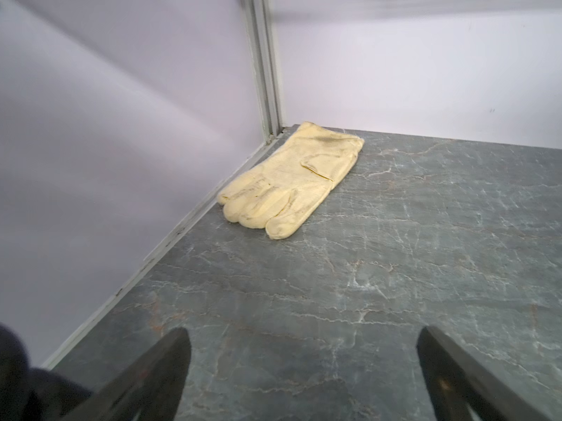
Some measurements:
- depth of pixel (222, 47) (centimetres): 38.0
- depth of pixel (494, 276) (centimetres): 20.1
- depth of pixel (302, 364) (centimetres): 17.6
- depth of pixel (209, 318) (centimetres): 21.4
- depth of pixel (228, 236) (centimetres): 28.4
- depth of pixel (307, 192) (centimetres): 31.0
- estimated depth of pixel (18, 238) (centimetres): 22.4
